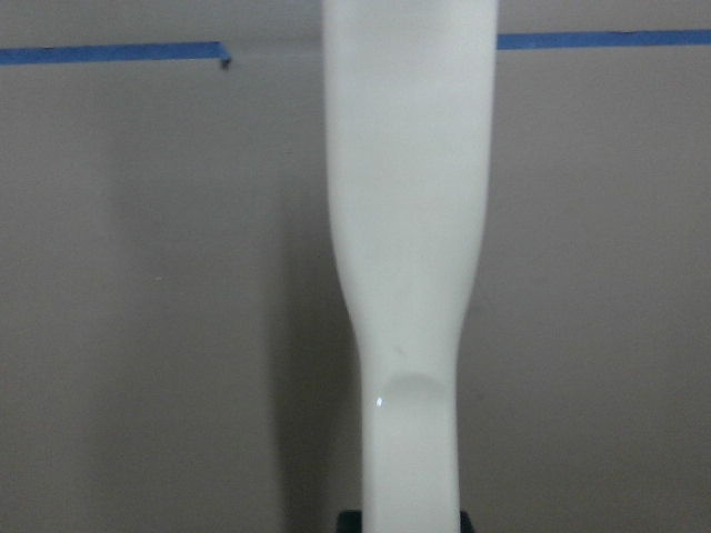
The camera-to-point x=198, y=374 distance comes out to 0.33 metres.
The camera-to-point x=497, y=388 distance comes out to 0.34 metres.
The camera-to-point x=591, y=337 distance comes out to 0.34 metres.
